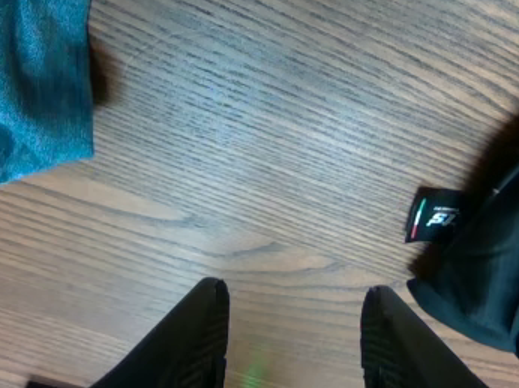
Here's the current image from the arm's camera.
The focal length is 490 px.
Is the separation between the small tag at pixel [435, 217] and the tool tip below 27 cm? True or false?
True

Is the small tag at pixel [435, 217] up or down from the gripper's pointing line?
Down

